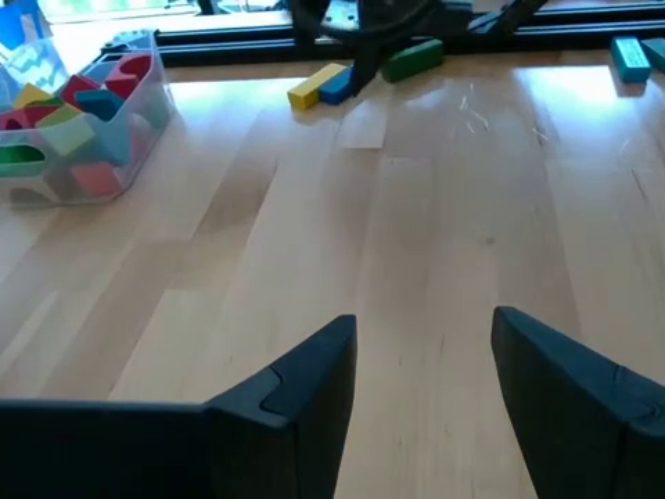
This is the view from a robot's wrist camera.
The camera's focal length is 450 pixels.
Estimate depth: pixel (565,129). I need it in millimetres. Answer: 392mm
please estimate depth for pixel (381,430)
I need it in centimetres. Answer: 24cm
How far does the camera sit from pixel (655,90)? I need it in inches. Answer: 16in
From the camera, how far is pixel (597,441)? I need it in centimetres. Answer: 6cm
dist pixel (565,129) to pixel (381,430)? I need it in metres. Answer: 0.32m
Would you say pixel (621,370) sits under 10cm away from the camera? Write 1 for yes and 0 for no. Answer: 1
